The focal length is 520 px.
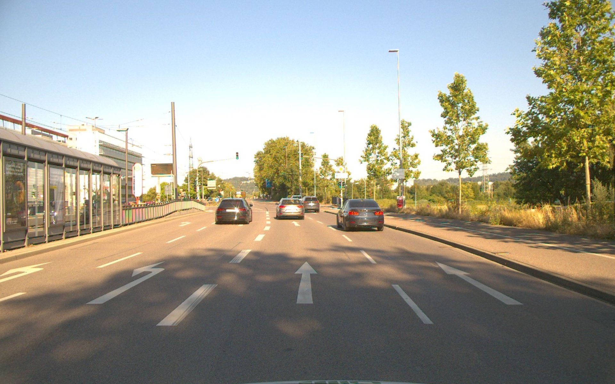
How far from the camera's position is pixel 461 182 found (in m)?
31.1

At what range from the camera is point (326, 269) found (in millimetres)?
11052

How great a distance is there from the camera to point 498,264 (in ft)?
38.7

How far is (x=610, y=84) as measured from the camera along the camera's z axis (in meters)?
16.9

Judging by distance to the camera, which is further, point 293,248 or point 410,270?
point 293,248

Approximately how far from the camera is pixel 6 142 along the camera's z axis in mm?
13538

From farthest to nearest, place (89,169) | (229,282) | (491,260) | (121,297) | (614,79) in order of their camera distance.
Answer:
(89,169) → (614,79) → (491,260) → (229,282) → (121,297)

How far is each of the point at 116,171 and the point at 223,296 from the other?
17289mm

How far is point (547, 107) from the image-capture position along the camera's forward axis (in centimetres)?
1722

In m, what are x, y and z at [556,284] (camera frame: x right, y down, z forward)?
(4.29, 1.61, 9.10)

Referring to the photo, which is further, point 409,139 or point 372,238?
point 409,139

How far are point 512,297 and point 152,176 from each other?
3512 cm

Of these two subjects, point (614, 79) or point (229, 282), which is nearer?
point (229, 282)

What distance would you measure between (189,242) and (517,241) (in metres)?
10.4

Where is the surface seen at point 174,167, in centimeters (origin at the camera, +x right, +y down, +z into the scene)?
(-1066, -155, 3979)

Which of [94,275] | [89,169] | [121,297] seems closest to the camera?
[121,297]

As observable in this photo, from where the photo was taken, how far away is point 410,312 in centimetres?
702

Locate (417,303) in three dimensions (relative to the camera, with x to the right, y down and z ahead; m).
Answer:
(1.54, 1.61, 7.60)

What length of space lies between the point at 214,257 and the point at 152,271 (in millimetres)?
2667

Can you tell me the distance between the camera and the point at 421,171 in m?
45.2

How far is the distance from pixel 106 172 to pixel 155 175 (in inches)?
704

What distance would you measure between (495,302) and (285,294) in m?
3.20

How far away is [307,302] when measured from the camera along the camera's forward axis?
7.64m
